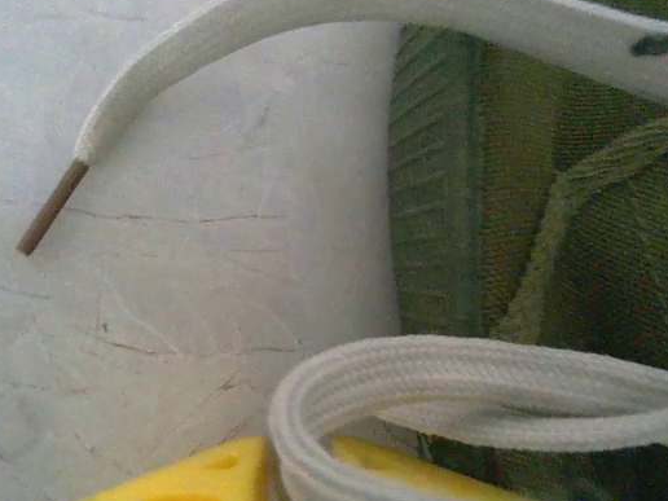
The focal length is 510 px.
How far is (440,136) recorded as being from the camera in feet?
0.28

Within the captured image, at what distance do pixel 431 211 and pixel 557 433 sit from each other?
0.128 ft

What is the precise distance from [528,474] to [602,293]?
3.0 cm

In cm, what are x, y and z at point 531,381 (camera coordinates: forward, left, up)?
(6.7, -2.5, -1.7)

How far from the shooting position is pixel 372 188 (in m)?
0.11

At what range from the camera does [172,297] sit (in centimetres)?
9.0

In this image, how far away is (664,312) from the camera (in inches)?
3.09

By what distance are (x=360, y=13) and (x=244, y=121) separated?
3.0 cm

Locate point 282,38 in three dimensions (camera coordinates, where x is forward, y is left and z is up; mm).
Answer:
(101, 10, 41)

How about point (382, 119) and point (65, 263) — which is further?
point (382, 119)

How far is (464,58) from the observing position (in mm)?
83

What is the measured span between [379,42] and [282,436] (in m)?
0.08

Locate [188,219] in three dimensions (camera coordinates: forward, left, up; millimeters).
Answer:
(92, 27, 6)

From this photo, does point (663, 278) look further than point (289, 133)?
No

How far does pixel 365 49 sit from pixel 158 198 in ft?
0.18

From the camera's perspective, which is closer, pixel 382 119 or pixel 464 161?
pixel 464 161

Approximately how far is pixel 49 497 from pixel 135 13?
0.279 feet

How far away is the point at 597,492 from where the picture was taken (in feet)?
0.26

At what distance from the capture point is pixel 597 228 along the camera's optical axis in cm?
8.4

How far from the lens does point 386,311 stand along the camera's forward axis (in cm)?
11.1

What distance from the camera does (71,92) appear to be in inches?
3.28
